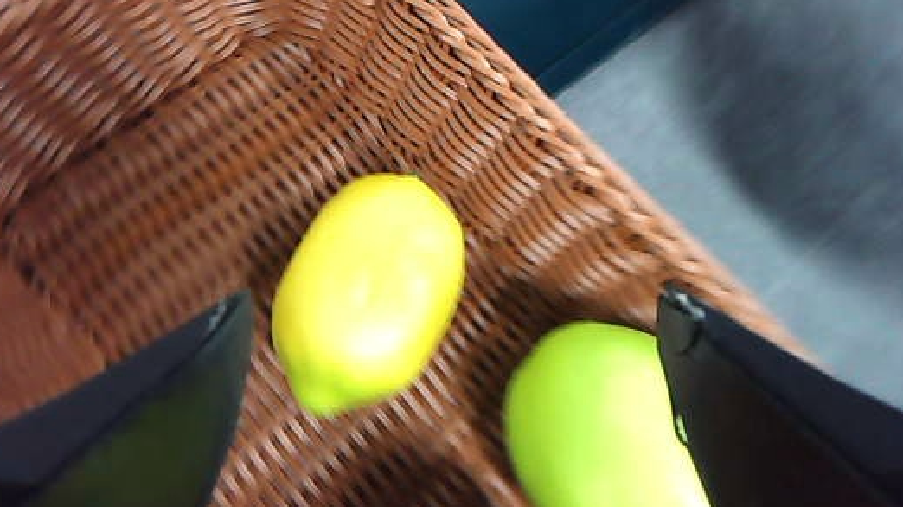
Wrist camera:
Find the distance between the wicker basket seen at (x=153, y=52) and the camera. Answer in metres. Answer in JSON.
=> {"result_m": 0.294}
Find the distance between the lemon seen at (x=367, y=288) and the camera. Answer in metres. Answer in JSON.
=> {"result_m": 0.237}
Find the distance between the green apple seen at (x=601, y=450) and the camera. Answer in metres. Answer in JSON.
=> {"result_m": 0.218}
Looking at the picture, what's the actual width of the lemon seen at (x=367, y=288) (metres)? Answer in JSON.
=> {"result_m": 0.055}
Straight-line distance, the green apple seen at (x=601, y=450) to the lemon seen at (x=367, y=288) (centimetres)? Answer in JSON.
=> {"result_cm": 8.1}
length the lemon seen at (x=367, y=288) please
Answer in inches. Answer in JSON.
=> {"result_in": 3.1}
